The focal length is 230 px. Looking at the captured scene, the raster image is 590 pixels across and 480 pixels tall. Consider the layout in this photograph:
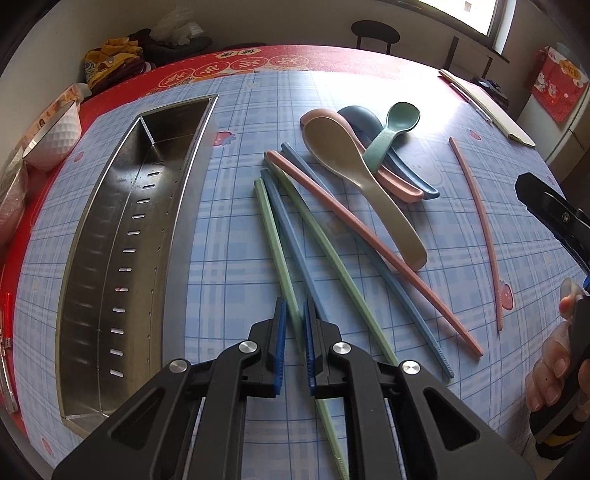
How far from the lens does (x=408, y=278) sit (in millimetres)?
130

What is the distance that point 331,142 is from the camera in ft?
0.561

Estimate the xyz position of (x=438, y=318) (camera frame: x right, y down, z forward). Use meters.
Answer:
(0.098, 0.049, 0.124)

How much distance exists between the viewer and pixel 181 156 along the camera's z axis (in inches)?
7.39

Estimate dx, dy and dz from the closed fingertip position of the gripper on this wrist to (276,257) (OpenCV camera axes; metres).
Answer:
(-0.010, -0.028, 0.009)

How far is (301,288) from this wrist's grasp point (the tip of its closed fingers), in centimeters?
1.1

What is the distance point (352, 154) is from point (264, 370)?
0.158 metres

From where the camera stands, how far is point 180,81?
28.8 centimetres

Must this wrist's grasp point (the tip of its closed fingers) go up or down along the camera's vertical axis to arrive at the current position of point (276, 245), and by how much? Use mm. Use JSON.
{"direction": "up", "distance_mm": 35}

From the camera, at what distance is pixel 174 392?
0.051 m

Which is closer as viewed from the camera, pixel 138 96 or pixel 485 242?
pixel 485 242

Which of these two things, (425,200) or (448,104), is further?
(448,104)

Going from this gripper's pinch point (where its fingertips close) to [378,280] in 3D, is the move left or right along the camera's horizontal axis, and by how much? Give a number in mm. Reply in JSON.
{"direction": "right", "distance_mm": 54}

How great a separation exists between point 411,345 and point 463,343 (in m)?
0.046

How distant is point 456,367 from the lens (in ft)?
0.352

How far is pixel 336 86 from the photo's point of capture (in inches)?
10.01

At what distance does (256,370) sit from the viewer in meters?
0.069

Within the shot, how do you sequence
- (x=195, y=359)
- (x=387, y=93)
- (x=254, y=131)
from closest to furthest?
(x=195, y=359) < (x=254, y=131) < (x=387, y=93)

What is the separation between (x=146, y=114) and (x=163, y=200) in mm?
106

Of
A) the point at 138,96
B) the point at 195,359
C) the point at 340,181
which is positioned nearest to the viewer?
the point at 195,359

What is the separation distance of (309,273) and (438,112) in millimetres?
320

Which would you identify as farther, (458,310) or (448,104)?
(448,104)

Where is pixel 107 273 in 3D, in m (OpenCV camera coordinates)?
(-0.148, 0.022, 0.136)

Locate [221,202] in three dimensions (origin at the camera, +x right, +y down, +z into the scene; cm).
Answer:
(-5.4, -3.2, 16.3)

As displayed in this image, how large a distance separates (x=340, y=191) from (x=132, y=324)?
18.1cm

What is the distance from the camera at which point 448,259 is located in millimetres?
143

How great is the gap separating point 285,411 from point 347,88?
1.154 feet
